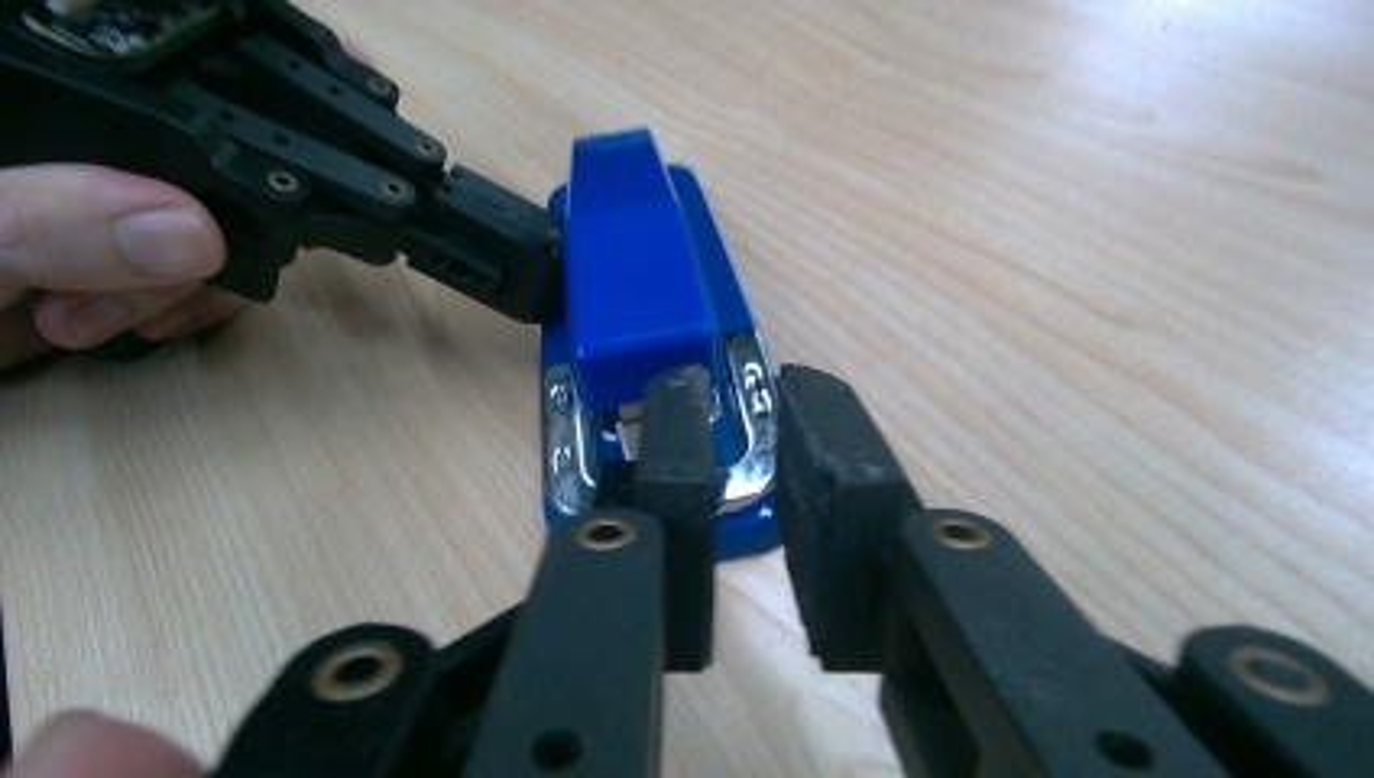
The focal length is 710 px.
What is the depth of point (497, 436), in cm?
17.8
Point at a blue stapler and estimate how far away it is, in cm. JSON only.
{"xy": [659, 316], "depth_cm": 10.5}
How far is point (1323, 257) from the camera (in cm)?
18.9
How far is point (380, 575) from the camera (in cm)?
15.6
